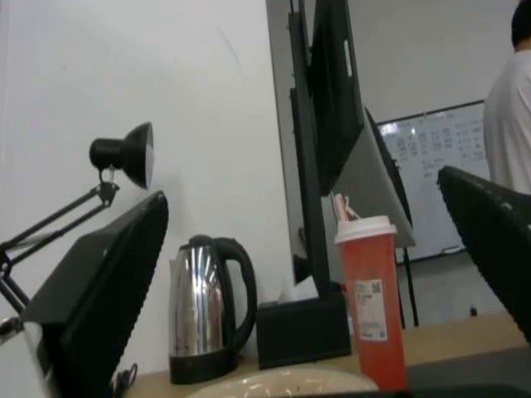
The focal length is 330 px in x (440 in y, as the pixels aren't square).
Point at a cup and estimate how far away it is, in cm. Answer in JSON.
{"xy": [365, 241], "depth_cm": 45.5}
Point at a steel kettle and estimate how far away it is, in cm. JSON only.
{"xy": [206, 338], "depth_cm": 72.2}
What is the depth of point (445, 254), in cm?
267.0
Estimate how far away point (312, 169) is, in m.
1.049
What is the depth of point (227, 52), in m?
0.991
